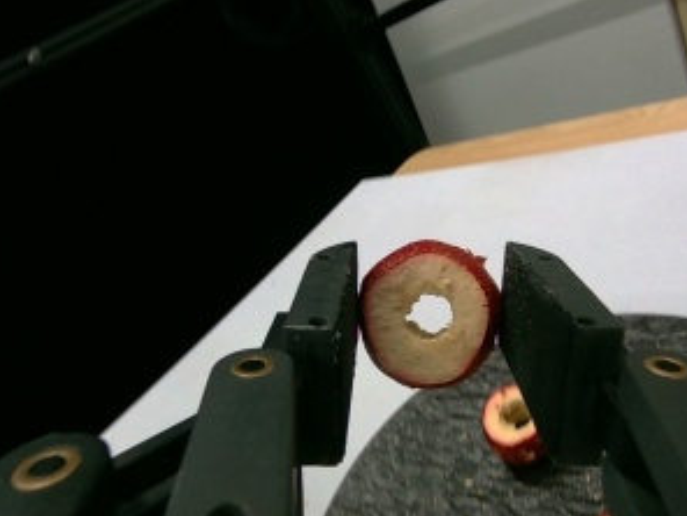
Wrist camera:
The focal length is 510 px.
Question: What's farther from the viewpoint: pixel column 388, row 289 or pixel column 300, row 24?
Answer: pixel column 300, row 24

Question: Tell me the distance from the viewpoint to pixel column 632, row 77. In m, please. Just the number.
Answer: 1.271

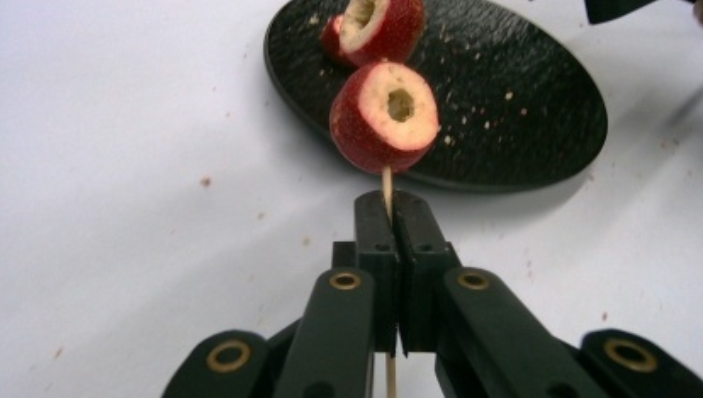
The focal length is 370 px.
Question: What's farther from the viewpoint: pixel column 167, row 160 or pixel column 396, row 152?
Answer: pixel column 167, row 160

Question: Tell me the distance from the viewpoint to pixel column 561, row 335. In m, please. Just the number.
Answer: 0.151

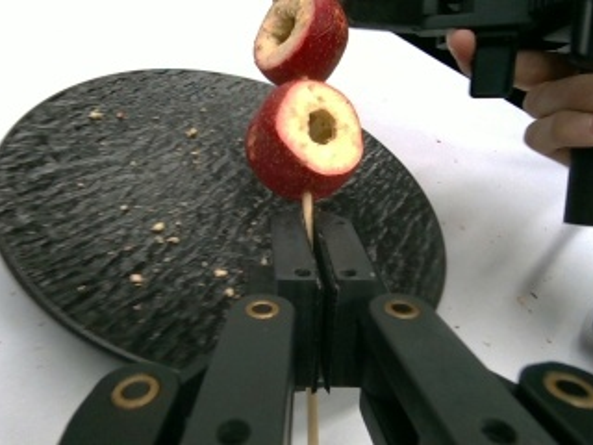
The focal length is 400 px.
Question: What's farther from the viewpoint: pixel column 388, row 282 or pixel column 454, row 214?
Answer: pixel column 454, row 214

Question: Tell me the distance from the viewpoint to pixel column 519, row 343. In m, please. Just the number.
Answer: 0.203

